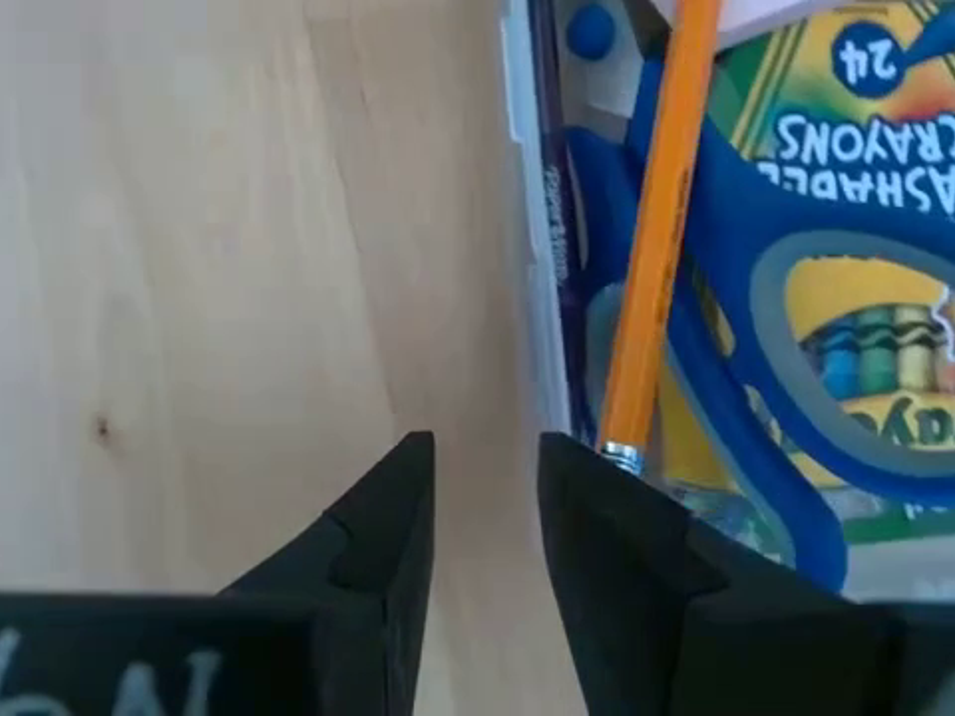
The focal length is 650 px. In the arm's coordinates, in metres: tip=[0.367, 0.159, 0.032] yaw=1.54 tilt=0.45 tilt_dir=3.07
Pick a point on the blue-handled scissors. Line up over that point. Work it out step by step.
Blue-handled scissors: pixel (759, 227)
Where the gripper would land: (465, 456)
Offset right in the image ≈ 0.052 m
Offset up in the image ≈ 0.045 m
Image right, in the arm's axes = (cos(yaw), sin(yaw)) = (cos(1.54), sin(1.54)) = (0.031, 1.000)
Image up, in the arm's axes = (-sin(yaw), cos(yaw)) = (-1.000, 0.031)
Move = offset right · image right + offset up · image up = 0.052 · (0.031, 1.000) + 0.045 · (-1.000, 0.031) = (-0.043, 0.053) m
Goal = tip + move = (0.367, 0.159) + (-0.043, 0.053) = (0.324, 0.212) m
Length of the move = √((-0.043)² + 0.053²) = 0.068 m
Lined up to begin with (within 0.02 m)? 0.068 ≥ 0.02, so no
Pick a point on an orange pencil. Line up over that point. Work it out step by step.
Orange pencil: pixel (693, 42)
Where the gripper would land: (465, 456)
Offset right in the image ≈ 0.038 m
Offset up in the image ≈ 0.077 m
Image right, in the arm's axes = (cos(yaw), sin(yaw)) = (cos(1.54), sin(1.54)) = (0.031, 1.000)
Image up, in the arm's axes = (-sin(yaw), cos(yaw)) = (-1.000, 0.031)
Move = offset right · image right + offset up · image up = 0.038 · (0.031, 1.000) + 0.077 · (-1.000, 0.031) = (-0.076, 0.040) m
Goal = tip + move = (0.367, 0.159) + (-0.076, 0.040) = (0.291, 0.199) m
Length of the move = √((-0.076)² + 0.040²) = 0.086 m
Lined up to begin with (within 0.02 m)? 0.086 ≥ 0.02, so no
